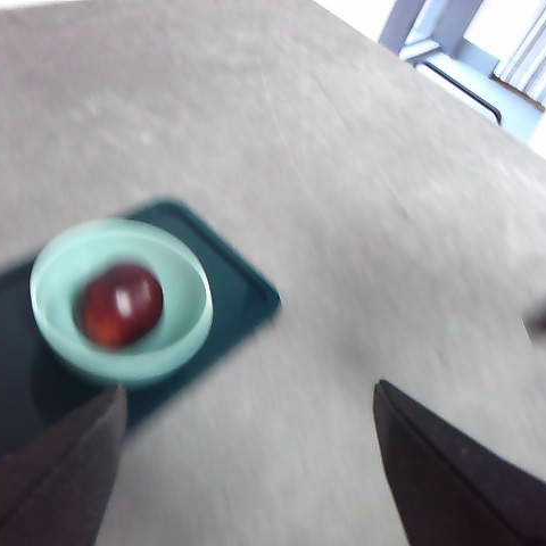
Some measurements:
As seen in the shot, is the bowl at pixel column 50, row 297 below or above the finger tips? Above
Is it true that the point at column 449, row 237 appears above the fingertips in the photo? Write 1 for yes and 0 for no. 1
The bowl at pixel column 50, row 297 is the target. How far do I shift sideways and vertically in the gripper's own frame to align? Left by 145mm and down by 74mm
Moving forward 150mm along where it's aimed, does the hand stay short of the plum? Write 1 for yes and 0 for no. 1
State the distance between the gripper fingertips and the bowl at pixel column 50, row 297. ~286mm
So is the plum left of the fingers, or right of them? Left
